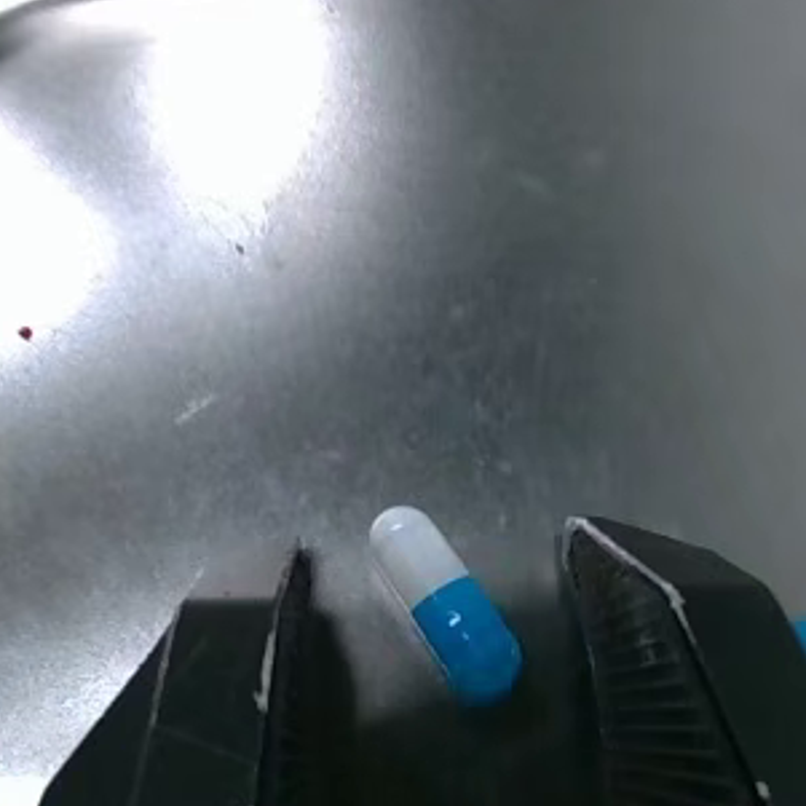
**Need depth of the capsule at (461, 627) from the camera.**
101mm.

**Guess the length of the capsule at (461, 627).**
22mm.

